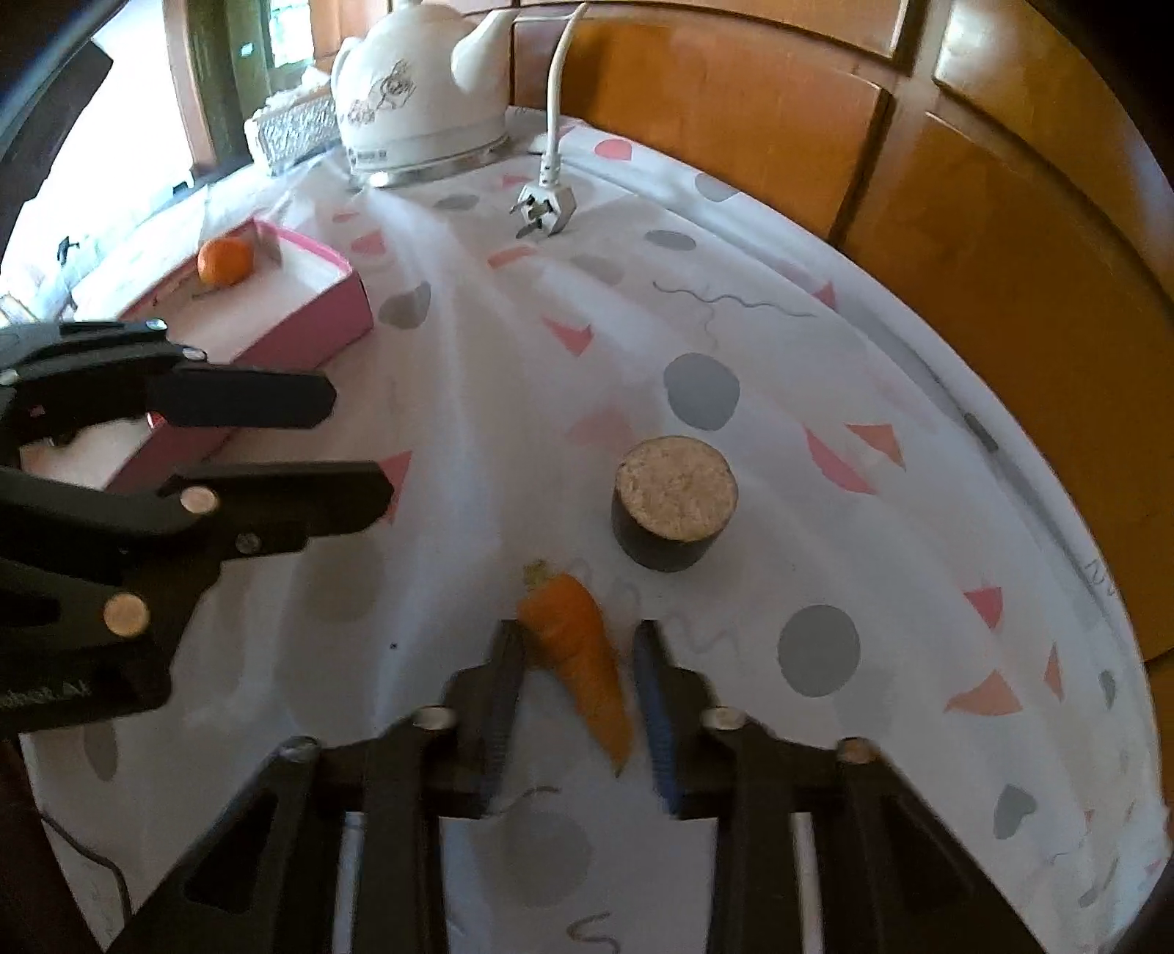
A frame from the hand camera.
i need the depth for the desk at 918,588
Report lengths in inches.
I'd say 4.7 inches.
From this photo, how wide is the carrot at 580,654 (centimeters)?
Something like 1.8 centimeters.
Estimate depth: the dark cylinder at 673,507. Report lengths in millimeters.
Estimated at 123 millimeters.
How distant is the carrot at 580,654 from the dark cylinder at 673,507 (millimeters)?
Somewhere around 47 millimeters.
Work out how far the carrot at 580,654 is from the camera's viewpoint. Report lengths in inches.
Looks like 4.5 inches.
